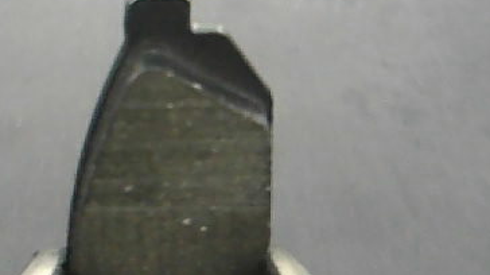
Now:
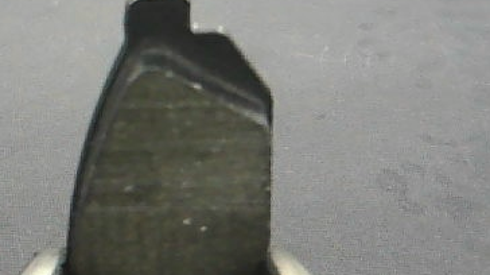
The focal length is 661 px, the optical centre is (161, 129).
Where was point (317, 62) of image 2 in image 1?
[292, 8]
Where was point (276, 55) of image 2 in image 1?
[257, 3]
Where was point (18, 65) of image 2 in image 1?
[29, 13]
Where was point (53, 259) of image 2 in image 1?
on the gripper
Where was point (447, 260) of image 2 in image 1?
[396, 152]
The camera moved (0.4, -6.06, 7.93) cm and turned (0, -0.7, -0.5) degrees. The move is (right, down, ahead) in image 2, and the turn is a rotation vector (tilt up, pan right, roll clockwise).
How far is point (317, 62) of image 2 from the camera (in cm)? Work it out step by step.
Same point in image 1: (292, 8)
Lens distortion: small
Corrected for the turn = (292, 8) rotated by (0, 0.7, 0.5) degrees = (301, 9)
Shift in y = 9 - 62 = -53 px
Pixels from centre = 9 - 129 = -120 px
Depth = (focal length * move down - pixels from centre * move ahead) / shift = (661 * (-6.06) - (-120) * 7.93) / (-53) = (-4005.66 - (-951.6)) / (-53) = -3054.06 / (-53) = 57.6 cm
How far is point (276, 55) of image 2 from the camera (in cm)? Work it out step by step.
Same point in image 1: (257, 3)
Lens distortion: small
Corrected for the turn = (257, 3) rotated by (0, 0.7, 0.5) degrees = (266, 4)
Shift in y = 4 - 55 = -51 px
Pixels from centre = 4 - 129 = -125 px
Depth = (focal length * move down - pixels from centre * move ahead) / shift = (661 * (-6.06) - (-125) * 7.93) / (-51) = (-4005.66 - (-991.25)) / (-51) = -3014.41 / (-51) = 59.1 cm
